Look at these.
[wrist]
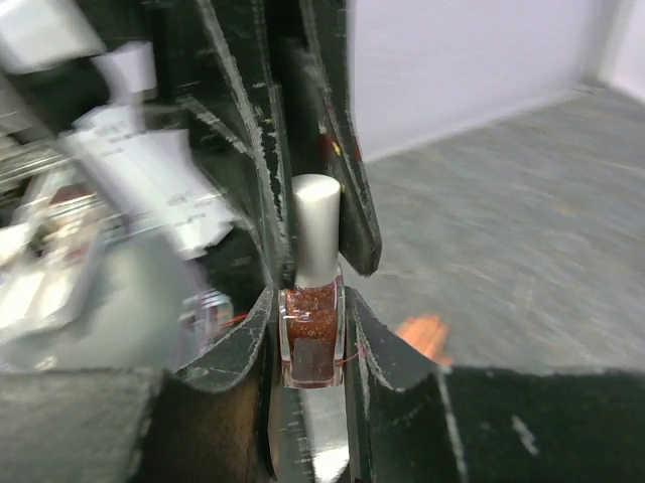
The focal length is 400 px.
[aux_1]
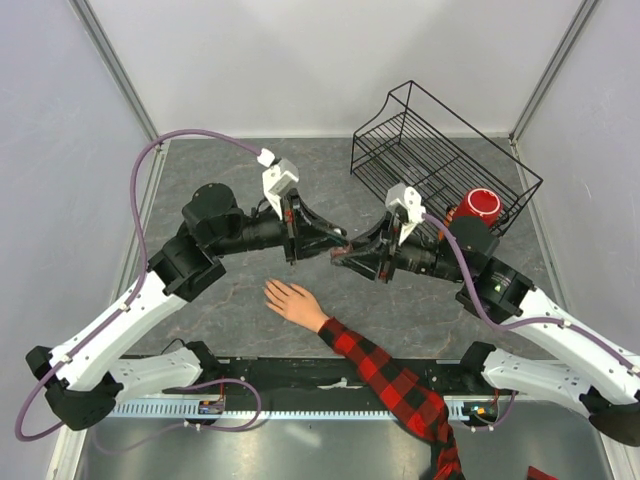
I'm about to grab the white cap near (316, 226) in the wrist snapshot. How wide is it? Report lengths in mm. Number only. 12
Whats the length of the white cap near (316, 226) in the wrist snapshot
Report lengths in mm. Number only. 33
